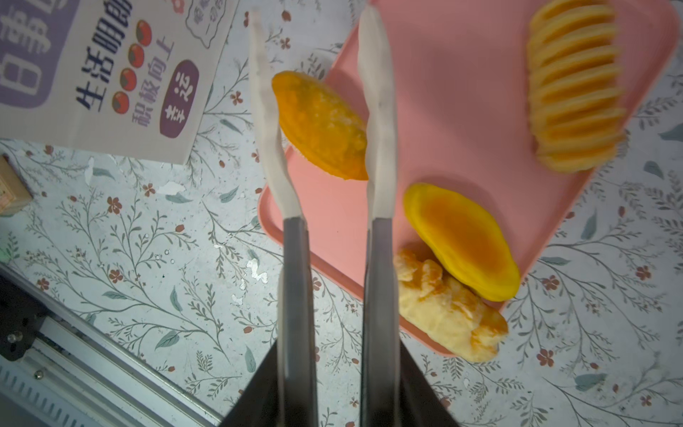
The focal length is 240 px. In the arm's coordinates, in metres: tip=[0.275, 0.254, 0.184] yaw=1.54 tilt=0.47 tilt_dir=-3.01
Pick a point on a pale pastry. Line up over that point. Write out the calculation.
Pale pastry: pixel (451, 307)
Spot straight below the gripper: (336, 343)
Offset right in the image: about 0.086 m
Offset up in the image: about -0.027 m (as if seen from straight overhead; perspective puts the point's pixel above the landing spot)
Image right, in the arm's axes = (cos(yaw), sin(yaw)) = (cos(1.54), sin(1.54)) = (0.031, 1.000)
Image up, in the arm's axes = (-sin(yaw), cos(yaw)) = (-1.000, 0.031)
Move = offset right * image right + offset up * image up = 0.086 * (0.031, 1.000) + (-0.027) * (-1.000, 0.031) = (0.030, 0.085) m
Target = tip + move = (0.275, 0.254) + (0.030, 0.085) = (0.305, 0.339) m
Length of the move = sqrt(0.030^2 + 0.085^2) = 0.090 m
Lined up to begin with (within 0.02 m)? 0.090 >= 0.02, so no
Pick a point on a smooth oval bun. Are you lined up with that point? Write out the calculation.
Smooth oval bun: pixel (461, 240)
Spot straight below the gripper: (336, 343)
Offset right in the image: about 0.100 m
Offset up in the image: about 0.023 m
Image right, in the arm's axes = (cos(yaw), sin(yaw)) = (cos(1.54), sin(1.54)) = (0.031, 1.000)
Image up, in the arm's axes = (-sin(yaw), cos(yaw)) = (-1.000, 0.031)
Move = offset right * image right + offset up * image up = 0.100 * (0.031, 1.000) + 0.023 * (-1.000, 0.031) = (-0.020, 0.101) m
Target = tip + move = (0.275, 0.254) + (-0.020, 0.101) = (0.255, 0.355) m
Length of the move = sqrt((-0.020)^2 + 0.101^2) = 0.103 m
Lined up (within 0.02 m)? 0.103 >= 0.02, so no
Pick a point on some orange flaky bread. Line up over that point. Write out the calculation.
Orange flaky bread: pixel (321, 125)
Spot straight below the gripper: (336, 343)
Offset right in the image: about -0.022 m
Offset up in the image: about 0.114 m
Image right, in the arm's axes = (cos(yaw), sin(yaw)) = (cos(1.54), sin(1.54)) = (0.031, 1.000)
Image up, in the arm's axes = (-sin(yaw), cos(yaw)) = (-1.000, 0.031)
Move = offset right * image right + offset up * image up = -0.022 * (0.031, 1.000) + 0.114 * (-1.000, 0.031) = (-0.115, -0.018) m
Target = tip + move = (0.275, 0.254) + (-0.115, -0.018) = (0.160, 0.236) m
Length of the move = sqrt((-0.115)^2 + (-0.018)^2) = 0.116 m
Lined up to begin with (within 0.02 m)? 0.116 >= 0.02, so no
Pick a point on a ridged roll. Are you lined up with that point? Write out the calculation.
Ridged roll: pixel (576, 84)
Spot straight below the gripper: (336, 343)
Offset right in the image: about 0.195 m
Offset up in the image: about 0.148 m
Image right, in the arm's axes = (cos(yaw), sin(yaw)) = (cos(1.54), sin(1.54)) = (0.031, 1.000)
Image up, in the arm's axes = (-sin(yaw), cos(yaw)) = (-1.000, 0.031)
Move = offset right * image right + offset up * image up = 0.195 * (0.031, 1.000) + 0.148 * (-1.000, 0.031) = (-0.142, 0.200) m
Target = tip + move = (0.275, 0.254) + (-0.142, 0.200) = (0.133, 0.454) m
Length of the move = sqrt((-0.142)^2 + 0.200^2) = 0.245 m
Lined up (within 0.02 m)? 0.245 >= 0.02, so no
